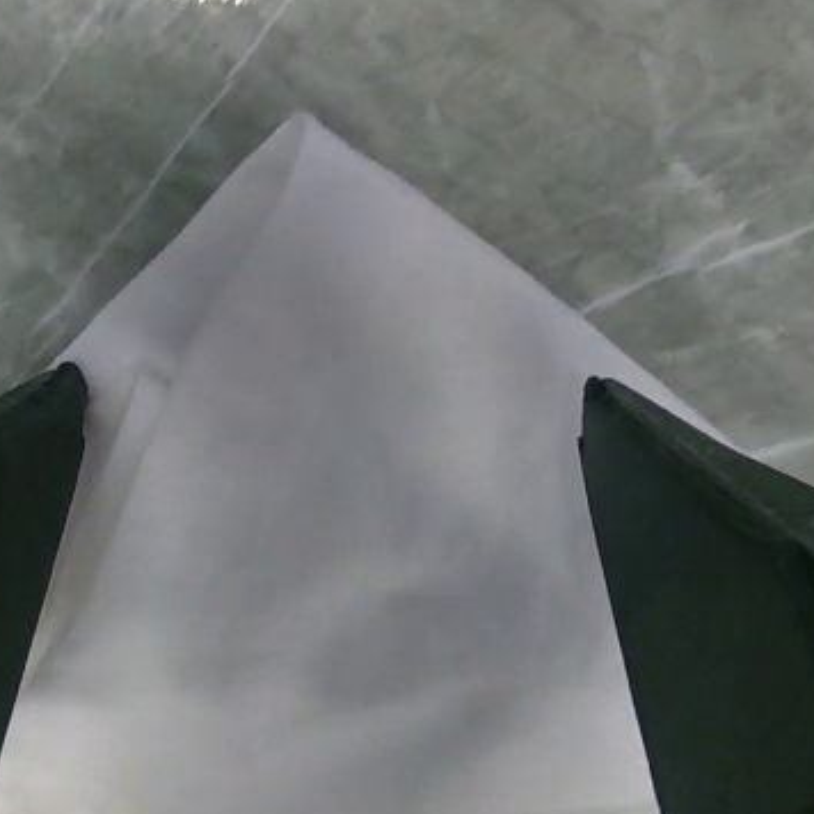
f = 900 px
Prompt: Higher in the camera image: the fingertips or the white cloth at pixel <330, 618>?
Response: the fingertips

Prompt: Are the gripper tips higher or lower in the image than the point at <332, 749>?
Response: higher

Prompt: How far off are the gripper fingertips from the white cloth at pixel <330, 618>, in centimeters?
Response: 5

